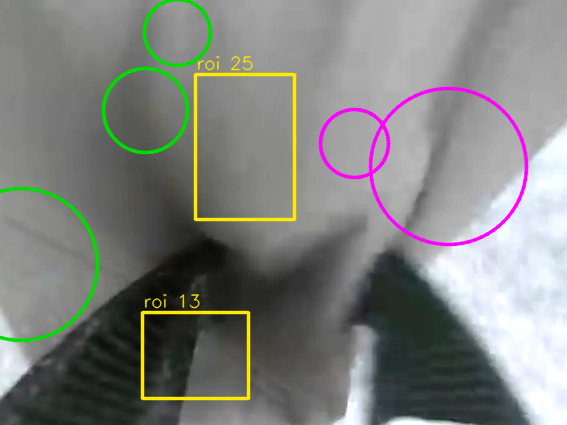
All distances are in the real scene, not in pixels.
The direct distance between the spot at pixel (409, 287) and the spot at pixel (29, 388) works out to 7.1 centimetres.
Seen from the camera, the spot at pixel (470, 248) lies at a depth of 13.6 centimetres.
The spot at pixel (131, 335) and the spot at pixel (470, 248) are 7.9 centimetres apart.
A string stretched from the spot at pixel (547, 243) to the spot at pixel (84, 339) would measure 10.1 centimetres.
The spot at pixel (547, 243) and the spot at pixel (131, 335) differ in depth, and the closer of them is the spot at pixel (131, 335).
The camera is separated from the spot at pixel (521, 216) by 13.1 centimetres.
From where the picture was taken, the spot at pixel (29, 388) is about 8.6 centimetres away.
